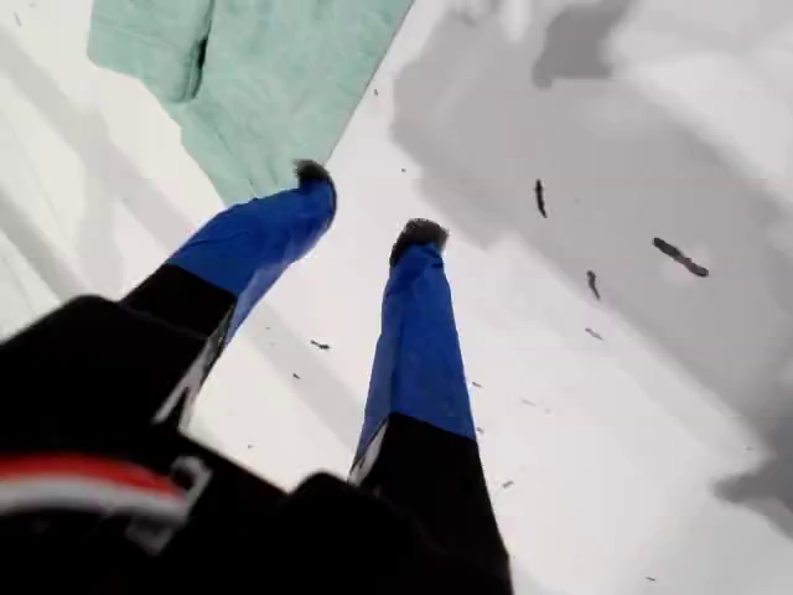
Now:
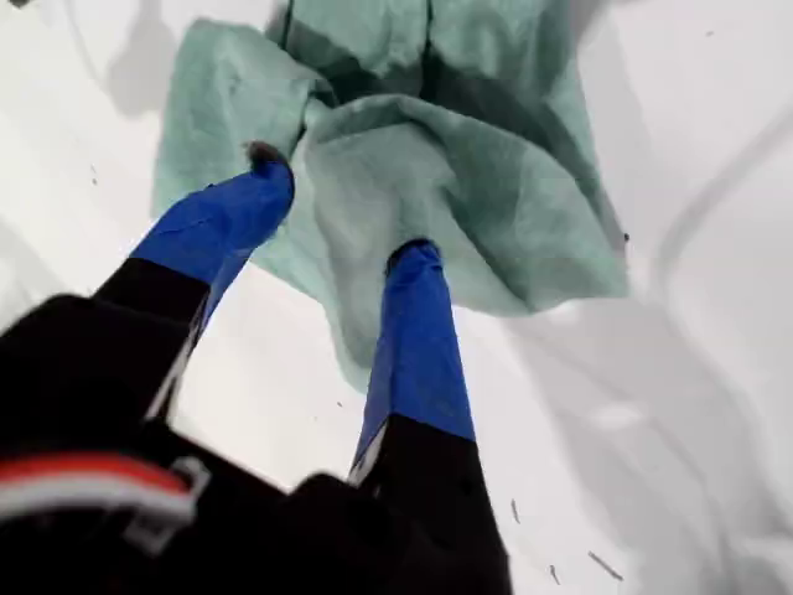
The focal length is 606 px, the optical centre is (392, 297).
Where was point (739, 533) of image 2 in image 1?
out of view
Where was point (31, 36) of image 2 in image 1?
out of view
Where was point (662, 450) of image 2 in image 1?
out of view
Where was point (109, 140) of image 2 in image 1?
out of view
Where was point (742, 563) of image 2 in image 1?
out of view
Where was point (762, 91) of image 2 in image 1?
out of view
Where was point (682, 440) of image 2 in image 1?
out of view
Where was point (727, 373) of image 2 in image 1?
out of view
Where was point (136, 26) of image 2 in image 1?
out of view
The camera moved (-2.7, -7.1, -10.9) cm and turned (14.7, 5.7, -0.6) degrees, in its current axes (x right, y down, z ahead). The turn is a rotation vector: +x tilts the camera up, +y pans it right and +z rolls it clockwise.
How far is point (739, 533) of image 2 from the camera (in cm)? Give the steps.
Match in image 1: out of view, so can't triangulate
Estimated depth ≈ 27.3 cm
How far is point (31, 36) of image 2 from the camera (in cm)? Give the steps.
Match in image 1: out of view, so can't triangulate
Estimated depth ≈ 46.1 cm
